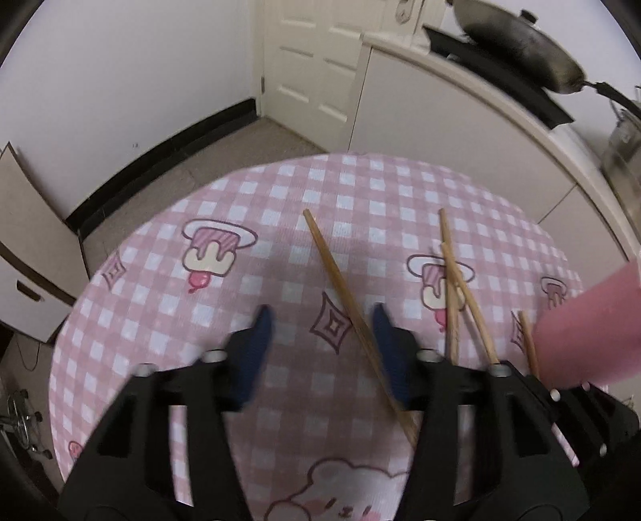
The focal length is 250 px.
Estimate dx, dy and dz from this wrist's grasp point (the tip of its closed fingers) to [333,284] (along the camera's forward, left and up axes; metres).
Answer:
(0.012, -0.006, 0.013)

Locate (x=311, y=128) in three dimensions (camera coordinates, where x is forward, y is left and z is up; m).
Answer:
(1.217, 0.058, 0.633)

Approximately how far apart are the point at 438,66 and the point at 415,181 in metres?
0.224

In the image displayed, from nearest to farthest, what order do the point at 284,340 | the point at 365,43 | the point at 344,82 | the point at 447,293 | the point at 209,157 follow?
the point at 284,340 → the point at 447,293 → the point at 365,43 → the point at 344,82 → the point at 209,157

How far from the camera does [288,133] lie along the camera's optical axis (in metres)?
1.325

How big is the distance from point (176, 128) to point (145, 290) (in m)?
1.376

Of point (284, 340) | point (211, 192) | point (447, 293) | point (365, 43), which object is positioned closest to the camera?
point (284, 340)

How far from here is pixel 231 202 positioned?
0.164m

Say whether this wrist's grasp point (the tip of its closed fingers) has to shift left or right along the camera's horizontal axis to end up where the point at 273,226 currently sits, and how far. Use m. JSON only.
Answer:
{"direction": "left", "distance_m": 0.032}

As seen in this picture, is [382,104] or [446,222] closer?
[446,222]

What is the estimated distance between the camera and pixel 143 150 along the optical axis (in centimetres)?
100.5

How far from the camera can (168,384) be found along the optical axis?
65 mm

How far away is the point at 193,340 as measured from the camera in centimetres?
11.6

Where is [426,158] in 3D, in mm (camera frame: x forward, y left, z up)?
(373, -175, 149)

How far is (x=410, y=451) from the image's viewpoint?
0.310 feet

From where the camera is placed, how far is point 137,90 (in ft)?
2.449

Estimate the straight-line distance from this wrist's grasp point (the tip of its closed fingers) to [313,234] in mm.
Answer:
50

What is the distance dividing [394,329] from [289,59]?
131.9 cm

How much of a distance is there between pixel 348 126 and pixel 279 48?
96.0 centimetres

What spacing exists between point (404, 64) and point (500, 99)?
0.504 feet

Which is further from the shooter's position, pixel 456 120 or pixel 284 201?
pixel 456 120

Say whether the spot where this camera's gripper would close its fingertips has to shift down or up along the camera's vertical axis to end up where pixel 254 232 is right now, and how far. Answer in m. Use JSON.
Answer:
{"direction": "up", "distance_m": 0.044}

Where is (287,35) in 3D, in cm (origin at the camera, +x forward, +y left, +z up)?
(85.9, 17.2, 102.0)

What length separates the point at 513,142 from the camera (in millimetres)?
246

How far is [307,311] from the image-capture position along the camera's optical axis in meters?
0.132

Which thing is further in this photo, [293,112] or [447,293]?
[293,112]

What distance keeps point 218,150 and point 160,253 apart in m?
1.276
